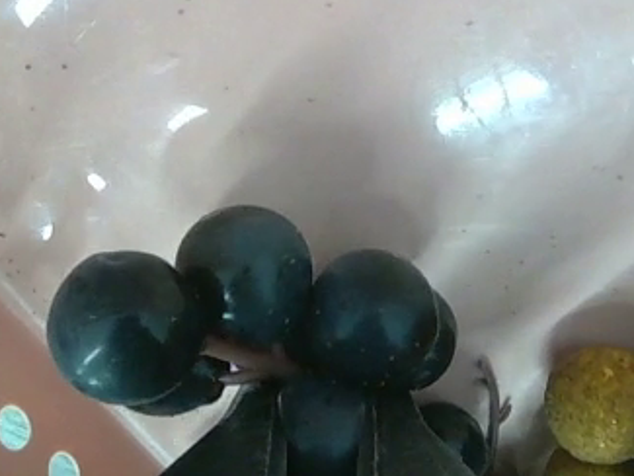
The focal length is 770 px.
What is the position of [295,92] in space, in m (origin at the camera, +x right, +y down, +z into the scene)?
(-0.003, -0.022, 0.119)

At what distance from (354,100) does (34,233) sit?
0.060 m

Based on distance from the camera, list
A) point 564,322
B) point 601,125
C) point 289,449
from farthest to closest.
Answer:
point 564,322 → point 601,125 → point 289,449

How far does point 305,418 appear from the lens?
10.6 centimetres

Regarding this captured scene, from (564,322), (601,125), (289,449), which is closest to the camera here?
(289,449)

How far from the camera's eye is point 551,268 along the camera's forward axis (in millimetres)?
137

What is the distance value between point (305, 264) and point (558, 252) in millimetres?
49

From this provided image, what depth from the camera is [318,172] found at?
0.127 meters

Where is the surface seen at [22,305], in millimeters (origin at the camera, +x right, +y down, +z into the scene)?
(-55, 13, 143)

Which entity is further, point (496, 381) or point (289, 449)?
point (496, 381)

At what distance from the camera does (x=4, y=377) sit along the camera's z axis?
0.135m

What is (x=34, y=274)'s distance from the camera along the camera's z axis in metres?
0.139

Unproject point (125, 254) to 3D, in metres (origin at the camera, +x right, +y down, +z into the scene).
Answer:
(-0.027, 0.002, 0.107)

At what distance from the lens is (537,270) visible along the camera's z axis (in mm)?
137

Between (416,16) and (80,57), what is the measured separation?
0.050 meters

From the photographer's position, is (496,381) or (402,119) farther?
(496,381)

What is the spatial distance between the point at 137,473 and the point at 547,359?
8.5 centimetres

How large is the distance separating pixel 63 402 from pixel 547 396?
9.3 cm

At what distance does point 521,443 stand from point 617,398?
0.120 ft

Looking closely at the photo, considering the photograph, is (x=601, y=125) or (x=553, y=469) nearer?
(x=601, y=125)

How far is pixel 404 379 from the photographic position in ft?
0.377

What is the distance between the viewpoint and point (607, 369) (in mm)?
136

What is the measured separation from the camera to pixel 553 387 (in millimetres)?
143
